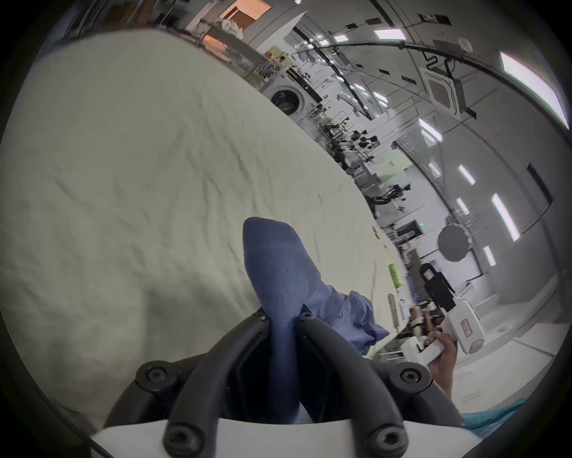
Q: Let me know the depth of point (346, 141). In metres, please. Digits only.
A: 5.43
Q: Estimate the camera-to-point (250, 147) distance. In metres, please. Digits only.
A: 0.34
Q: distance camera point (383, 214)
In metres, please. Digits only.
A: 4.85
